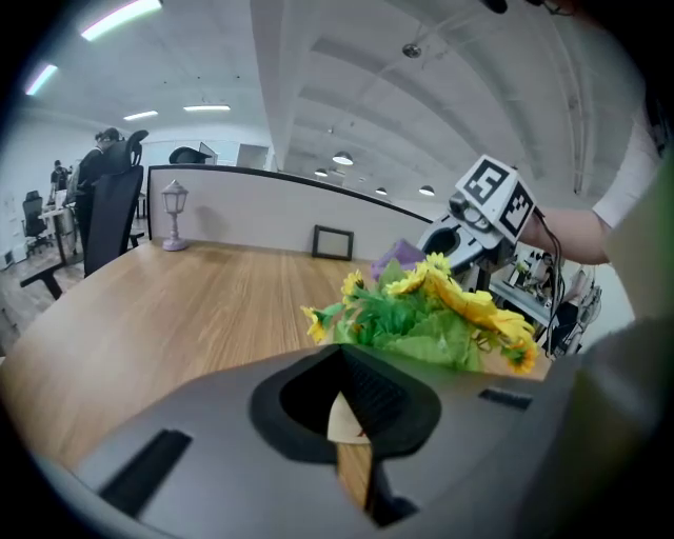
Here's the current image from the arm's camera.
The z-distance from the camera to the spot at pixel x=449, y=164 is 160 in.
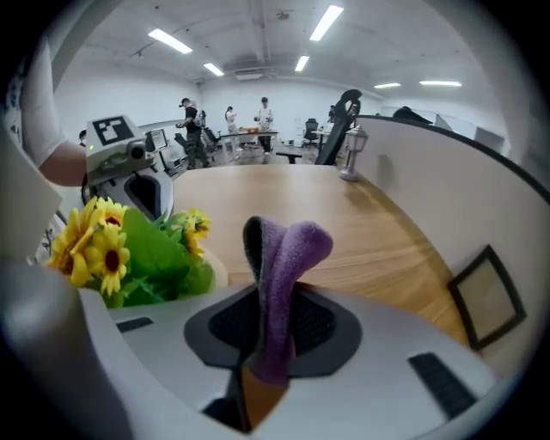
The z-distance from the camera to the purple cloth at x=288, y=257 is 4 in.
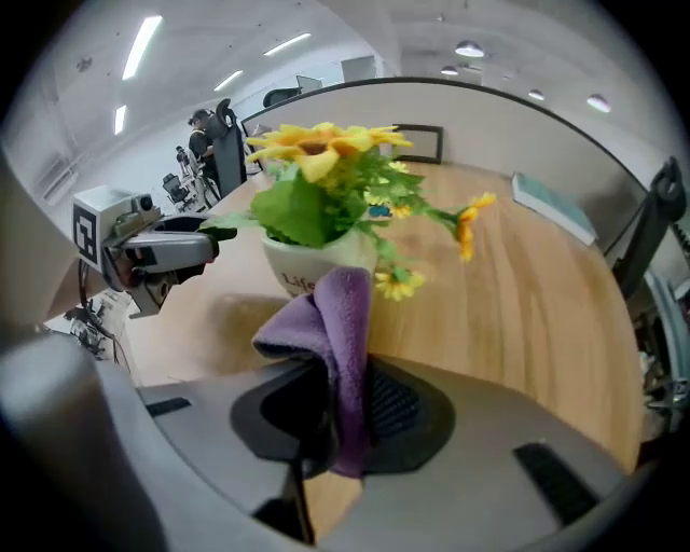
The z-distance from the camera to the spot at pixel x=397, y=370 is 3 in.
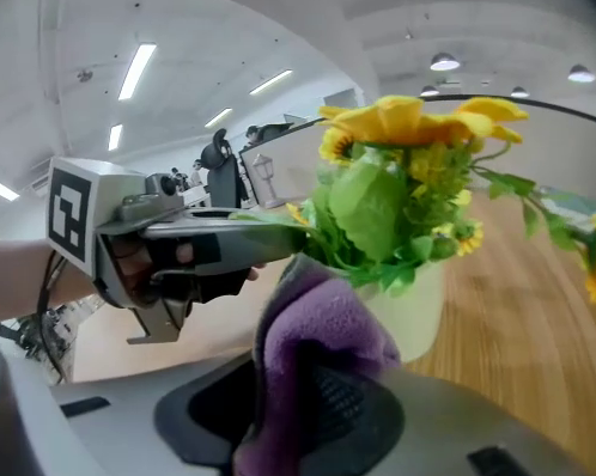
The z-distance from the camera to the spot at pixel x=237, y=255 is 4 in.
